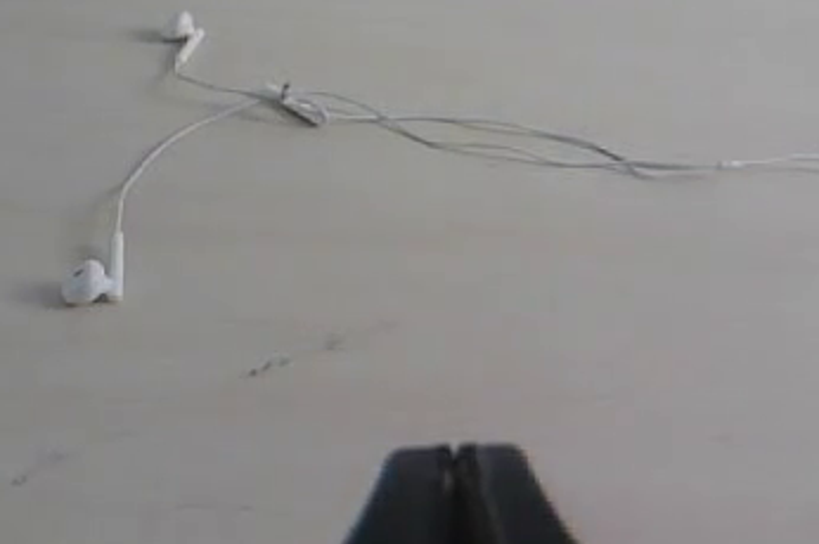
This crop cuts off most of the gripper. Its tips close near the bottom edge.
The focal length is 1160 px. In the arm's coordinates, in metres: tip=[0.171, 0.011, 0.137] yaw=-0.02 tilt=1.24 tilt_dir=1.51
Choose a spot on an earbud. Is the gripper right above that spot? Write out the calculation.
Earbud: at (91, 285)
Where the gripper would land: below the picture
Error right in the picture ≈ -0.101 m
Error up in the picture ≈ 0.225 m
Picture right, in the arm's axes = (cos(yaw), sin(yaw)) = (cos(-0.02), sin(-0.02)) = (1.000, -0.020)
Picture up, in the arm's axes = (-sin(yaw), cos(yaw)) = (0.020, 1.000)
Move = error right · picture right + error up · picture up = -0.101 · (1.000, -0.020) + 0.225 · (0.020, 1.000) = (-0.097, 0.227) m
Goal = tip + move = (0.171, 0.011) + (-0.097, 0.227) = (0.074, 0.238) m
Length of the move = √((-0.097)² + 0.227²) = 0.247 m
Lined up (within 0.02 m)? 0.247 ≥ 0.02, so no
